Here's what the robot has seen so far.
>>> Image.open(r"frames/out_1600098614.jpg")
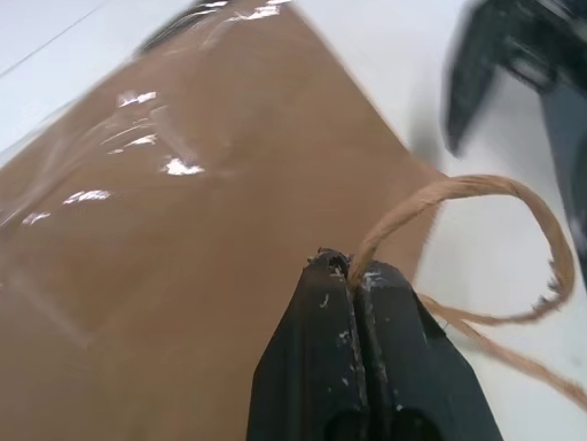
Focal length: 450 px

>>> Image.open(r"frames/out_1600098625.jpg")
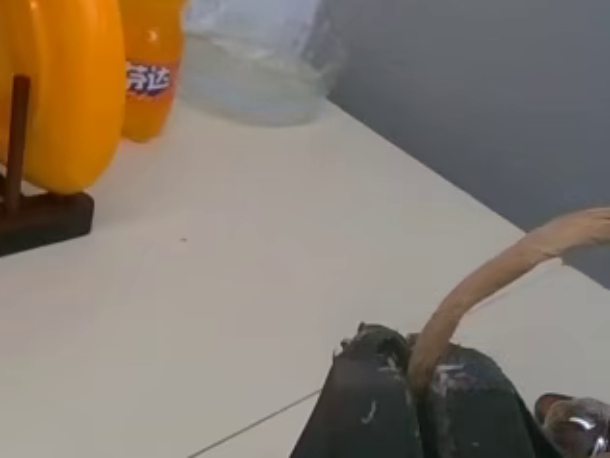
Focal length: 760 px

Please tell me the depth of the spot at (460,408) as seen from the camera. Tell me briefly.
Approximately 7.2 centimeters.
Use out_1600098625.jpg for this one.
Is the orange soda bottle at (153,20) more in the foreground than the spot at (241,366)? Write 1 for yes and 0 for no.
0
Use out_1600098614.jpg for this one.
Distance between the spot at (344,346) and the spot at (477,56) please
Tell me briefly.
About 16.0 centimeters.
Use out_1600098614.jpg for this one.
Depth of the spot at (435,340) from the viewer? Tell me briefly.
The depth is 6.6 centimeters.
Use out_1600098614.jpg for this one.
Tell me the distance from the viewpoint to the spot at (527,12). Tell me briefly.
About 17.5 centimeters from the camera.
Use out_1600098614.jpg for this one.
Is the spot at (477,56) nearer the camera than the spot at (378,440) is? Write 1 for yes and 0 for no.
0
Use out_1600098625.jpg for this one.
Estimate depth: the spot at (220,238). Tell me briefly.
The camera is 47.2 centimeters from the spot at (220,238).
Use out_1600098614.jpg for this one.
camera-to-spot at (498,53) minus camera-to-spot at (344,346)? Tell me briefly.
Around 11.6 centimeters, I think.
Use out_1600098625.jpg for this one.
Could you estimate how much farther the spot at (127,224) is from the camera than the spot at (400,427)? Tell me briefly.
38.5 centimeters farther.
